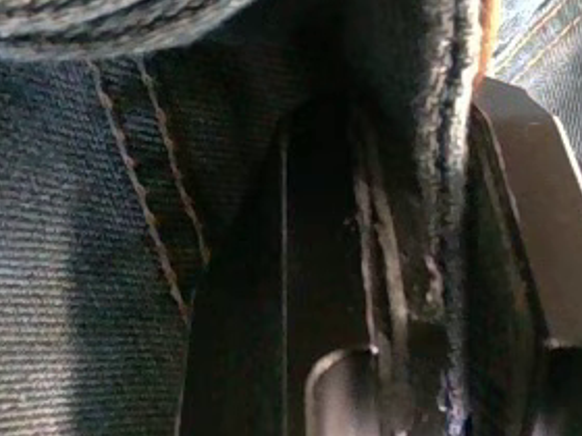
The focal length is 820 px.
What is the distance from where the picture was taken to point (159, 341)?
9.3cm

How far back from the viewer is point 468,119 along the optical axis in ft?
0.24

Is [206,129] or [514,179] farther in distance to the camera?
[206,129]

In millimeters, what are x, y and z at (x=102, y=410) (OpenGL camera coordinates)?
(-20, -20, -88)

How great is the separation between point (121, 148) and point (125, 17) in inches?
1.03

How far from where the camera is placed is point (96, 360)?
8.7 centimetres

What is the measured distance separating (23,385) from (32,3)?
38 mm

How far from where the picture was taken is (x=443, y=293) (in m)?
0.07

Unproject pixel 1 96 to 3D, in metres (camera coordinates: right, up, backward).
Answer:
(-0.029, 0.012, -0.080)

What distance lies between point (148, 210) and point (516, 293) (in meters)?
0.04

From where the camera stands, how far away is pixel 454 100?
0.07m

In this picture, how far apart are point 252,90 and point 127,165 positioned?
0.02 m

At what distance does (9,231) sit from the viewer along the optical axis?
0.264ft

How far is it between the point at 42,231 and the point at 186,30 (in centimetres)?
2.9

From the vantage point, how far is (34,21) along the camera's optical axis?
0.210 ft

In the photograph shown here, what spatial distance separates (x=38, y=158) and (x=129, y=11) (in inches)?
0.99

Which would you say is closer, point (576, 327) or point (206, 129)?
point (576, 327)

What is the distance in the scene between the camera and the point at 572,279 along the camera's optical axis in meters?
0.06

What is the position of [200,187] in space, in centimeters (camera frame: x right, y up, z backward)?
(-1.0, 0.4, -9.4)

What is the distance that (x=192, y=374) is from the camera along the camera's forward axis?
0.06 metres
